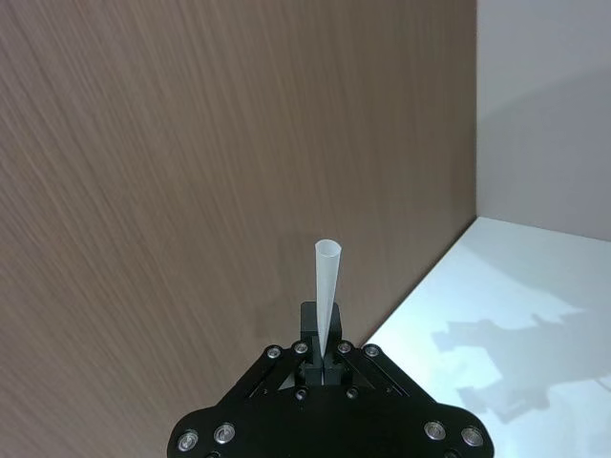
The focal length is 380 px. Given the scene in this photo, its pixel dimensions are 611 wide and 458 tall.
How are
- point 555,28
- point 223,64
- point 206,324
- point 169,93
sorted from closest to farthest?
point 169,93
point 223,64
point 206,324
point 555,28

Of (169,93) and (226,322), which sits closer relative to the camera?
(169,93)

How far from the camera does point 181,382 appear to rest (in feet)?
1.09

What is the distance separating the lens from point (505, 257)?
2.093ft

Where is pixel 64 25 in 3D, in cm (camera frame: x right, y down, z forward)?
(-13.8, -11.8, 21.3)

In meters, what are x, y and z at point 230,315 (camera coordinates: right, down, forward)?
(-0.070, 0.080, 0.355)

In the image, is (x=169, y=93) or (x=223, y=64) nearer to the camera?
(x=169, y=93)

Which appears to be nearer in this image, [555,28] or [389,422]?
[389,422]

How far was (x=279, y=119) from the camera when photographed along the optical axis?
33.8 cm

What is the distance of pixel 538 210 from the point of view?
2.061 feet

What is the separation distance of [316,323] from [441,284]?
1.638 ft

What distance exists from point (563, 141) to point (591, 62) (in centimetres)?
11.0

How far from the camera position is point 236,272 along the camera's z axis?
0.35 m

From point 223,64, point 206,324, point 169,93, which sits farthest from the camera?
point 206,324

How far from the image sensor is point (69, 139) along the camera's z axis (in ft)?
0.75

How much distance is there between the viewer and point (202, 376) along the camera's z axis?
0.35m

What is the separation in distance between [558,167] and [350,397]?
57.6cm

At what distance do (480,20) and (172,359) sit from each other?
56.7cm

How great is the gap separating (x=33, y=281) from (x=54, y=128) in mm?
96

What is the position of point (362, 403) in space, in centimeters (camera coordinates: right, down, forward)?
(2.1, 6.1, 13.4)

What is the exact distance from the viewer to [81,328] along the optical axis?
26.1 cm

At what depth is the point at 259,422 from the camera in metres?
0.13

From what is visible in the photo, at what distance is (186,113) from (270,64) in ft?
0.29
